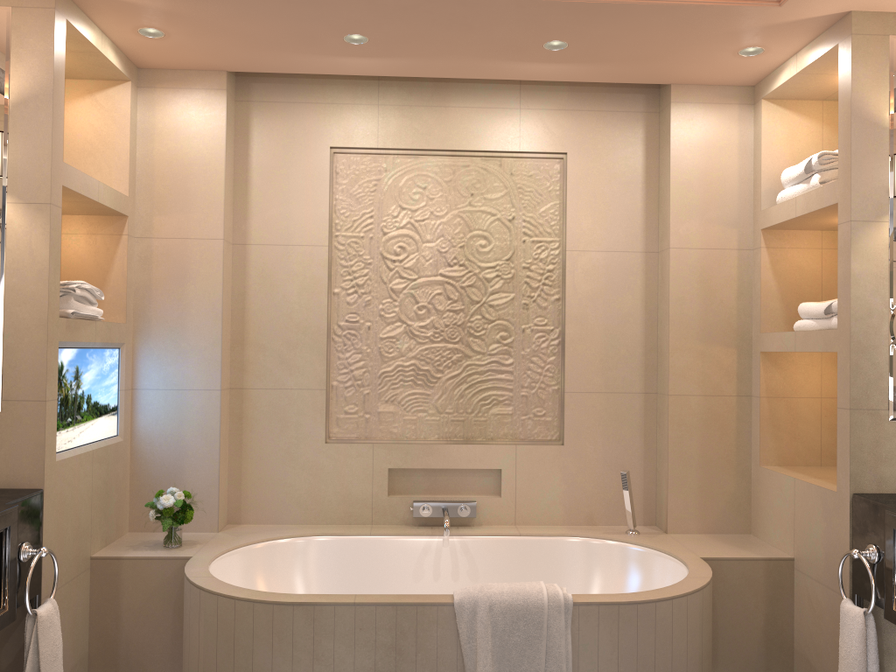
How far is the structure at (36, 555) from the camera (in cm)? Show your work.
Edge pixels: (21, 544), (31, 613)
Actual span ≈ 21.2 cm
Span in the image = √((31 - 21)² + (613 - 544)²) = 70 px
Focal length ≈ 780 px
Depth = focal length × actual span / span in the image = 780 × 21.2 / 70 = 236.2 cm
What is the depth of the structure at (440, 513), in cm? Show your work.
Edge pixels: (412, 515), (476, 515)
Actual span ≈ 27.2 cm
Span in the image = 476 - 412 = 64 px
Depth = focal length × actual span / span in the image = 780 × 27.2 / 64 = 331.5 cm
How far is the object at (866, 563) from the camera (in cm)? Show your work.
Edge pixels: (858, 550), (867, 613)
Actual span ≈ 20.5 cm
Span in the image = √((867 - 858)² + (613 - 550)²) = 64 px
Depth = focal length × actual span / span in the image = 780 × 20.5 / 64 = 249.8 cm
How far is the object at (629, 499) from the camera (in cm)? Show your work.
Edge pixels: (626, 471), (633, 534)
Actual span ≈ 27.7 cm
Span in the image = √((633 - 626)² + (534 - 471)²) = 63 px
Depth = focal length × actual span / span in the image = 780 × 27.7 / 63 = 343.0 cm
